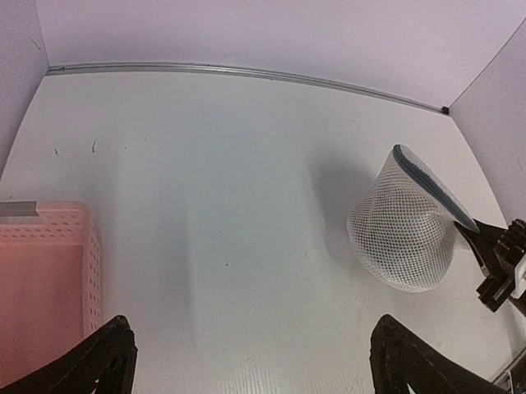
The laundry bag at (403, 234) lies to the gripper's right.
The basket at (45, 279) lies to the gripper's left.
Moving straight along its axis, the tool tip reaches the level of the laundry bag at (403, 234) after 170 mm.
From the lens, the basket at (45, 279) is about 262 mm away.
